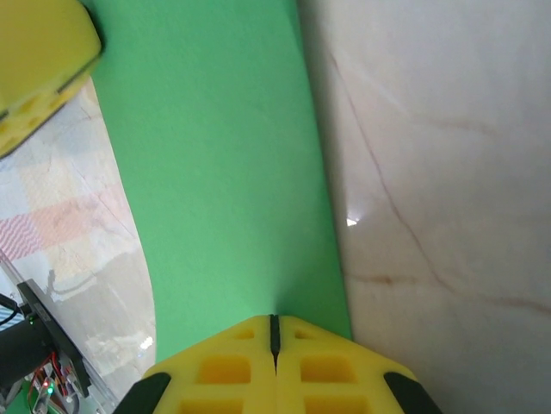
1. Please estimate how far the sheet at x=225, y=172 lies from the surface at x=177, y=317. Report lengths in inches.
3.1
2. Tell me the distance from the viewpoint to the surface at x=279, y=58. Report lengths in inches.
2.4
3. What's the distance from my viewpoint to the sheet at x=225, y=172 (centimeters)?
8.4
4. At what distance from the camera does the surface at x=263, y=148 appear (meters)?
0.072
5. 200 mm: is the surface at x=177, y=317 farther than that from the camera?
no
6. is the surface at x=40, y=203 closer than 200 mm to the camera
no
